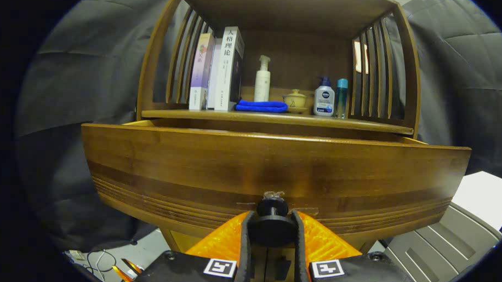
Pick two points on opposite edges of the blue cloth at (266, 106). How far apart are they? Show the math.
Physical size ≈ 13.1 cm
Edges: (236, 105), (287, 107)
Apparent size = sqrt((287 - 236)^2 + (107 - 105)^2) = 51 px
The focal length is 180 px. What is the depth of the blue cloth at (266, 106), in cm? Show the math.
Distance from the camera = focal length * physical size / apparent size = 180 * 13.1 / 51 = 46.2 cm
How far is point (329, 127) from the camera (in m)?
0.30
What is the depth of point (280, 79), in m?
0.58
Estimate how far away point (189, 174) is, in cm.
14.2
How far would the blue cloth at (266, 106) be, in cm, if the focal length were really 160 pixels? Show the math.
Distance from the camera = focal length * physical size / apparent size = 160 * 13.1 / 51 = 41.1 cm
